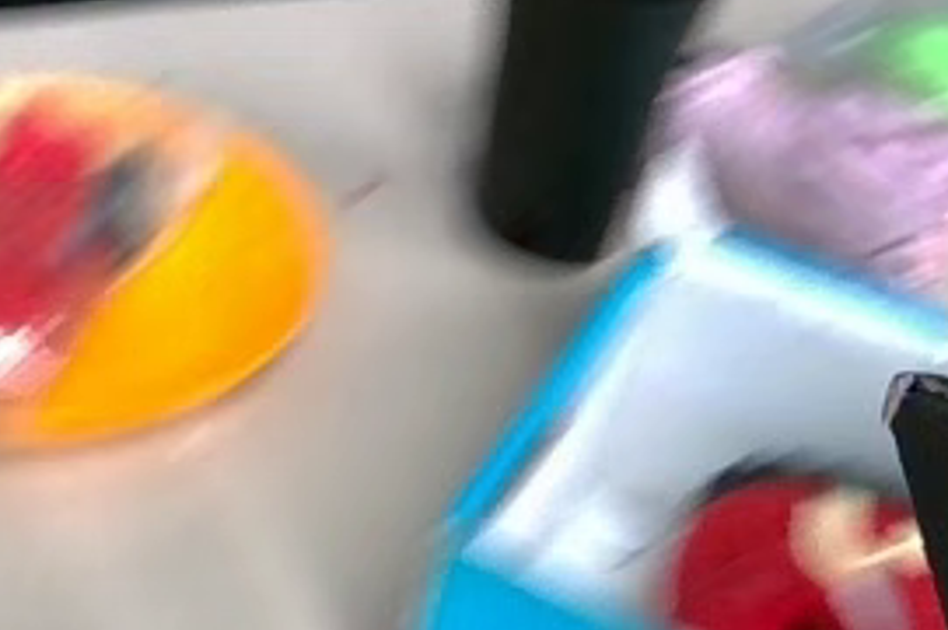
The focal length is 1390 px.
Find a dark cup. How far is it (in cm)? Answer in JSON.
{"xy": [550, 194], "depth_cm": 44.6}
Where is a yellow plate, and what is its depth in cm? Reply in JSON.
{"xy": [215, 299], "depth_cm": 42.0}
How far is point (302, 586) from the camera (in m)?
0.348
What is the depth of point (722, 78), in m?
0.495
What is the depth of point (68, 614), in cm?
33.5
